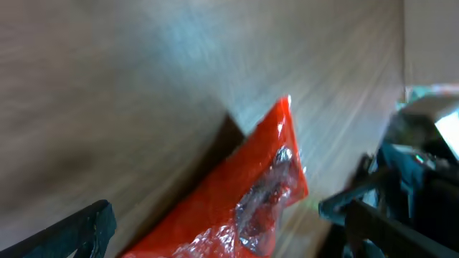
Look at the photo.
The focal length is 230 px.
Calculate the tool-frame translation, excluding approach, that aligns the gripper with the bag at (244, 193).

right by 0.4 in, down by 1.0 in

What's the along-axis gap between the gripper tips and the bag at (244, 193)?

1.6 in

